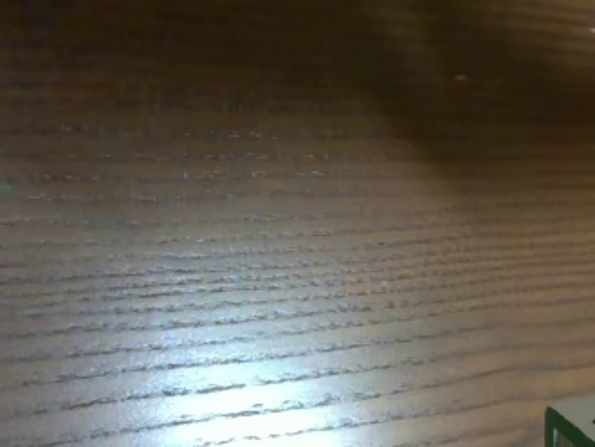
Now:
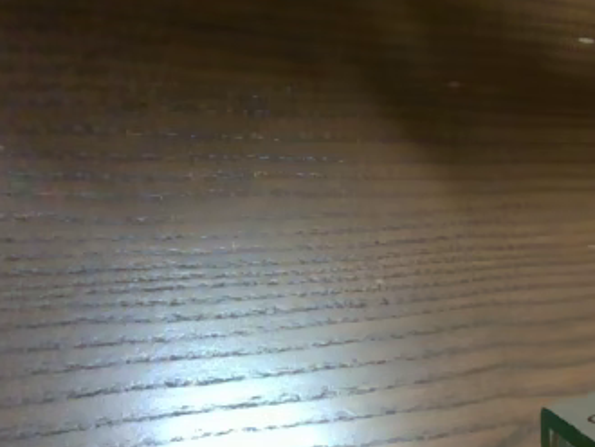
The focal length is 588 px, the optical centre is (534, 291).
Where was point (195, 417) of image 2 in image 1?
[195, 426]
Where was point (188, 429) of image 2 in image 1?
[188, 439]
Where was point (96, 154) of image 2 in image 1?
[85, 155]
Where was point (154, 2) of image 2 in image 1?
out of view
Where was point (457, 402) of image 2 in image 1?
[464, 407]
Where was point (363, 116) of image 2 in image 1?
[365, 112]
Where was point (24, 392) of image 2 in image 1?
[15, 403]
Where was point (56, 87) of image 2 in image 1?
[41, 85]
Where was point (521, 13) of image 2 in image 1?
[530, 2]
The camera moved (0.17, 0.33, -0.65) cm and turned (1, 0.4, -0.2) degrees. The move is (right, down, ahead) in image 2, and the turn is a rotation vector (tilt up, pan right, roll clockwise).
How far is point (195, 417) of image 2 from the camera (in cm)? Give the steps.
Match in image 1: (195, 426)
Lens distortion: small
Corrected for the turn = (195, 426) rotated by (-1, -0.4, 0.2) degrees = (188, 436)
Disparity in y = 436 - 417 = 19 px
Pixels from centre = 436 - 291 = 145 px
Depth = (focal length * move down - pixels from centre * move ahead) / disparity = (588 * 0.33 - 145 * (-0.65)) / 19 = (194.04 - (-94.25)) / 19 = 288.29 / 19 = 15.2 cm
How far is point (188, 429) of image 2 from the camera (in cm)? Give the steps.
Match in image 1: (188, 439)
Lens distortion: small
Corrected for the turn = (188, 439) rotated by (-1, -0.4, 0.2) degrees = (180, 449)
Disparity in y = 449 - 429 = 20 px
Pixels from centre = 449 - 291 = 158 px
Depth = (focal length * move down - pixels from centre * move ahead) / disparity = (588 * 0.33 - 158 * (-0.65)) / 20 = (194.04 - (-102.7)) / 20 = 296.74 / 20 = 14.8 cm
